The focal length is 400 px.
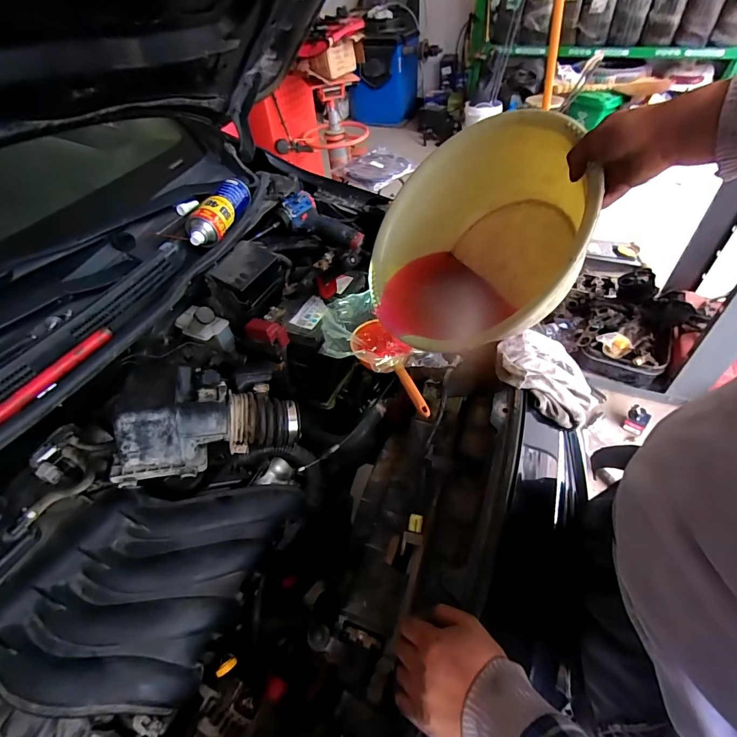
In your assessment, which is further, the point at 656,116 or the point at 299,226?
the point at 299,226

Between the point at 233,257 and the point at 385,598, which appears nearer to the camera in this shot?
the point at 385,598

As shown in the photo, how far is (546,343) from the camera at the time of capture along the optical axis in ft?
2.309

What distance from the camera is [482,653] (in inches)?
14.79

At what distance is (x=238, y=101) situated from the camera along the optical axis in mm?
863

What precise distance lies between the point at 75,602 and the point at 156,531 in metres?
0.108

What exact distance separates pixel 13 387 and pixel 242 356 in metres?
0.396

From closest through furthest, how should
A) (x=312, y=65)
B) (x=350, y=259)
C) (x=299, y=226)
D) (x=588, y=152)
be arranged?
(x=588, y=152), (x=350, y=259), (x=299, y=226), (x=312, y=65)

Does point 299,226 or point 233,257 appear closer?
point 233,257

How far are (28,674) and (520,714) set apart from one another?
51.0 cm

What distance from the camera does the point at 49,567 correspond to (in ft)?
1.568

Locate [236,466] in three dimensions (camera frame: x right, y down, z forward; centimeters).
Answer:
(-20.7, 15.4, 61.9)

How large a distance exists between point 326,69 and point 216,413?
205.1 centimetres

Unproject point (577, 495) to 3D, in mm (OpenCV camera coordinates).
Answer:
(380, 230, 720)

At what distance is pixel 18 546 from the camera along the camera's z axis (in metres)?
0.489

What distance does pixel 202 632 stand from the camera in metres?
0.507

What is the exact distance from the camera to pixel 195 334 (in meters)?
0.827

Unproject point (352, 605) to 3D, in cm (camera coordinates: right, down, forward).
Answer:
(-2.2, 32.7, 54.6)

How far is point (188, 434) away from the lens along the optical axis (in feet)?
1.804

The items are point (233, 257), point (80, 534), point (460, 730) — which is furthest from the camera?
point (233, 257)

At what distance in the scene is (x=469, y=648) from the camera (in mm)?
378

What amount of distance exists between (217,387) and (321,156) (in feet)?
6.369

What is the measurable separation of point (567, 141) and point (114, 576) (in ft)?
2.653
